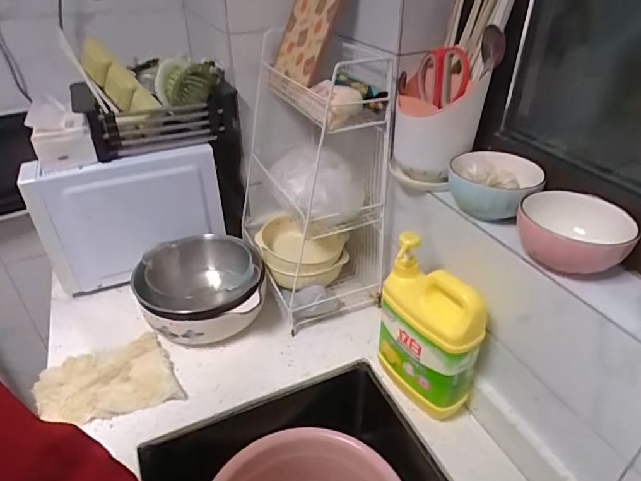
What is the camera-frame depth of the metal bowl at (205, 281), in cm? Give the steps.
Edges: (130, 285), (263, 267)
Real size parallel to the image plane ≈ 24.3 cm
Size in pixels = √((263 - 130)² + (285 - 267)²) = 134 px
Focal length ≈ 450 px
Depth = focal length · real size / size in pixels = 450 · 24.3 / 134 = 81.6 cm
